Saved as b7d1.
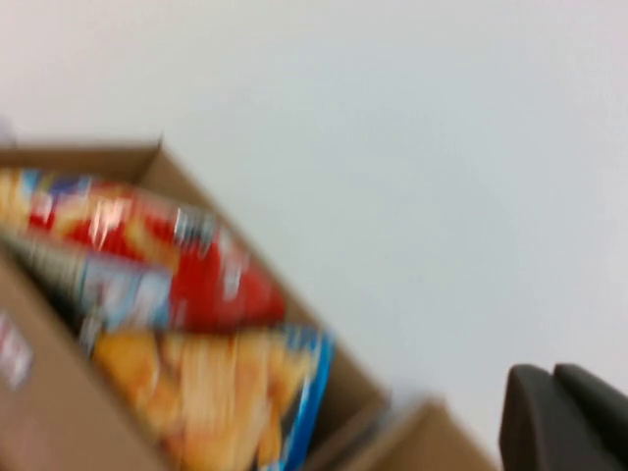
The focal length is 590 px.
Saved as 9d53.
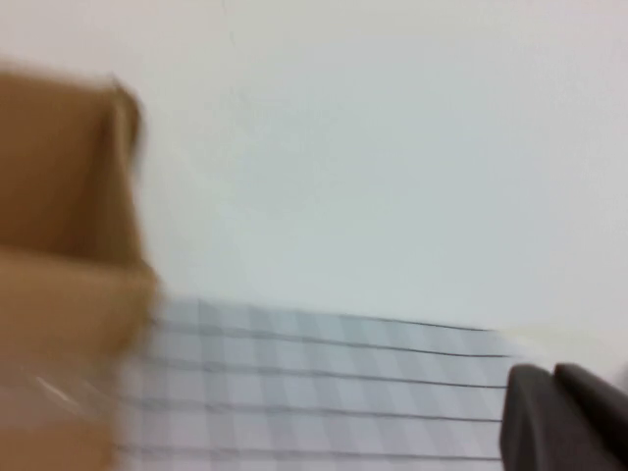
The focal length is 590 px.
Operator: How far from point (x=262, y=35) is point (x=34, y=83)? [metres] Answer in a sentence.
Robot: Measured in 3D, the distance from point (x=34, y=83) to point (x=262, y=35) is 0.146 metres.
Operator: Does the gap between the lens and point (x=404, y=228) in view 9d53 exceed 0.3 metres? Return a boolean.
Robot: true
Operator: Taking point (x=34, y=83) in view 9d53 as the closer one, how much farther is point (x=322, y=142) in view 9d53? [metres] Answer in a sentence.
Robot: Compared with point (x=34, y=83) in view 9d53, point (x=322, y=142) in view 9d53 is farther from the lens by 0.100 metres.
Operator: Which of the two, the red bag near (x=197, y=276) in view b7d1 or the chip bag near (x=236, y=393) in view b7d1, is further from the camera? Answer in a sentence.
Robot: In terms of distance to the camera, between the red bag near (x=197, y=276) in view b7d1 and the chip bag near (x=236, y=393) in view b7d1 the larger belongs to the red bag.
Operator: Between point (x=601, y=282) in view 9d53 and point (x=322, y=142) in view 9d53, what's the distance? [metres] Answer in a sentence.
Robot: The actual distance between point (x=601, y=282) in view 9d53 and point (x=322, y=142) in view 9d53 is close to 0.365 metres.
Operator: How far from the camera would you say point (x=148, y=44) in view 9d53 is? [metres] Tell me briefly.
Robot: The scene depth at point (x=148, y=44) in view 9d53 is 0.392 metres.
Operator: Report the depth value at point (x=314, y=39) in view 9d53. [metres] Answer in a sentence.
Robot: Seen from the camera, point (x=314, y=39) in view 9d53 lies at a depth of 0.407 metres.
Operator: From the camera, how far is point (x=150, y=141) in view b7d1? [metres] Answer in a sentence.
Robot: From the lens, point (x=150, y=141) in view b7d1 is about 0.493 metres away.
